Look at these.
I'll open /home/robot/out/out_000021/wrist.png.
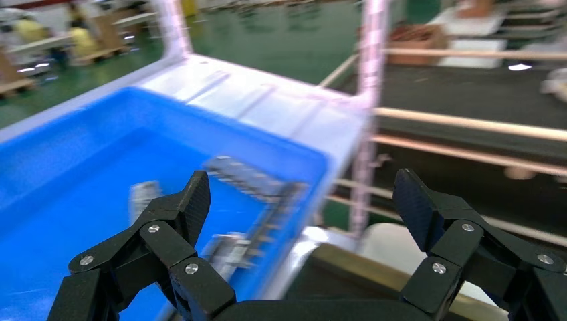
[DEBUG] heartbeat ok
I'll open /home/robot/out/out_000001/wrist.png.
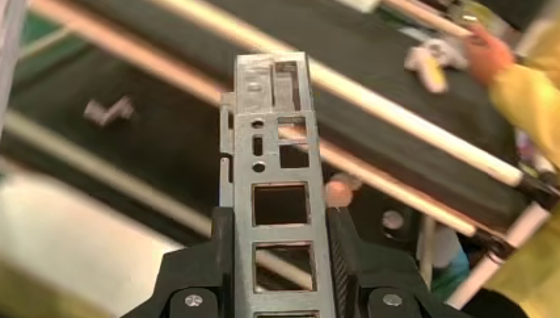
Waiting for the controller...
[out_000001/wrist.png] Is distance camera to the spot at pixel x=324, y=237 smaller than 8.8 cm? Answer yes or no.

no

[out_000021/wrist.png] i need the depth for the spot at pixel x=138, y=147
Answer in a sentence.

The spot at pixel x=138, y=147 is at a depth of 45.3 cm.

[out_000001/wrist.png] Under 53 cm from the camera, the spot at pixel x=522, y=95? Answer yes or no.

no

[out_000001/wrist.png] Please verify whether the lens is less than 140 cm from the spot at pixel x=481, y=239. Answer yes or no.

yes

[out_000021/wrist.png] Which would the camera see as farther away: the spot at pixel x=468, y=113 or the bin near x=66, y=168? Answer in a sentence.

Of the pair the spot at pixel x=468, y=113 and the bin near x=66, y=168, the one farther out is the spot at pixel x=468, y=113.

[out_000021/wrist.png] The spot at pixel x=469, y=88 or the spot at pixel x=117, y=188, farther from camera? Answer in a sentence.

Of the spot at pixel x=469, y=88 and the spot at pixel x=117, y=188, the camera is farther from the spot at pixel x=469, y=88.

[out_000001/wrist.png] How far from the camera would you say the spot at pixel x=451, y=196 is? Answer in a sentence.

The spot at pixel x=451, y=196 is at a depth of 96.9 cm.

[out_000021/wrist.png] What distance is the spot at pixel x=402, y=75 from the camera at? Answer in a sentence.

The camera is separated from the spot at pixel x=402, y=75 by 144.2 cm.

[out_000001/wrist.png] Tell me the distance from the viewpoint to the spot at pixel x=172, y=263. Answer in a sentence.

The spot at pixel x=172, y=263 sits 13.5 cm from the camera.

